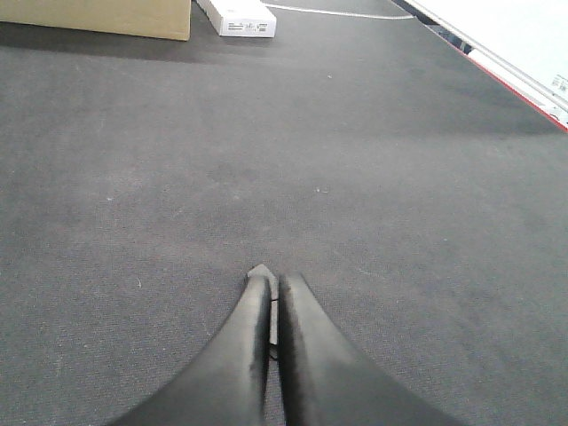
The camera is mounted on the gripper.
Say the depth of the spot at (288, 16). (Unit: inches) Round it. 49
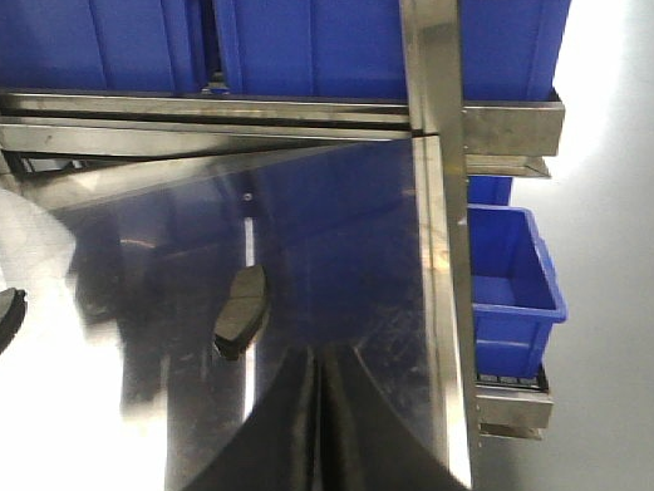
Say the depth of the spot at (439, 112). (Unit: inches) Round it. 30
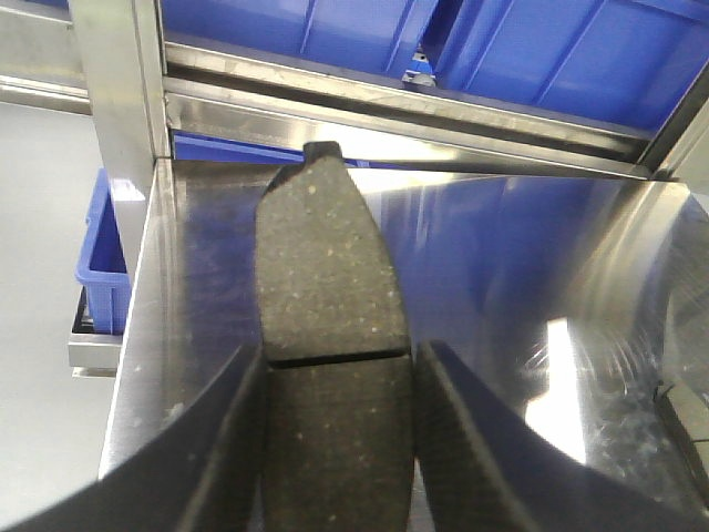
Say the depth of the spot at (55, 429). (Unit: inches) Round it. 45
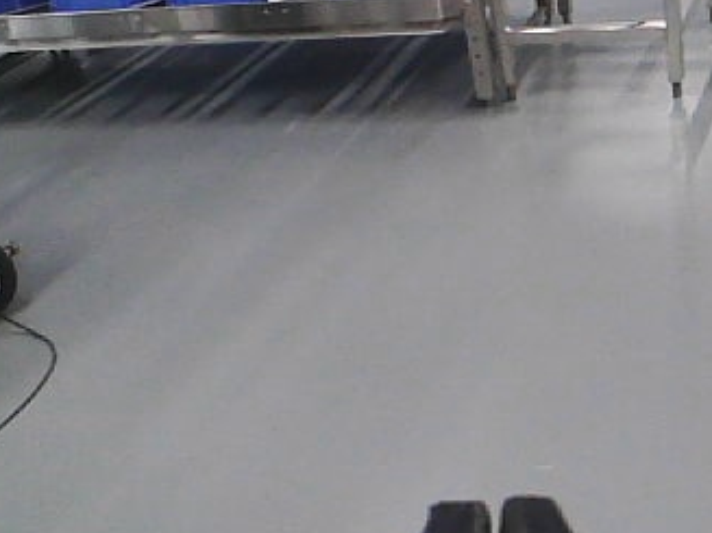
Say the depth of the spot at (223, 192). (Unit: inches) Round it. 110
